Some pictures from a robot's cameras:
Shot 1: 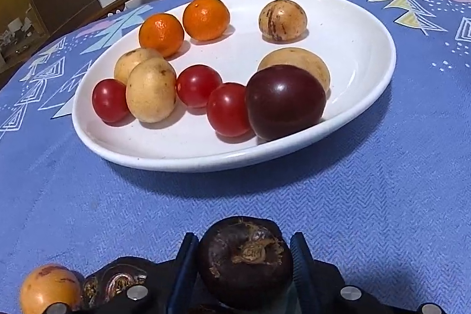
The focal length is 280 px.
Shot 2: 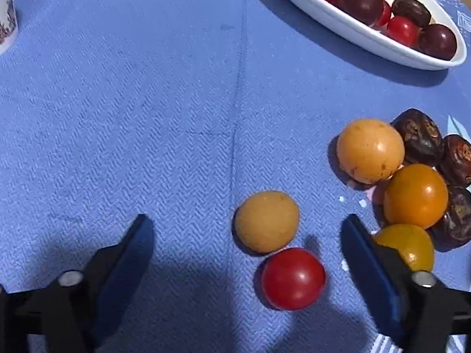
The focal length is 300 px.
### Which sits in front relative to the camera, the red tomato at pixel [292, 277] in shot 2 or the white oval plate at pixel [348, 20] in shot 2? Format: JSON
{"estimate": "red tomato"}

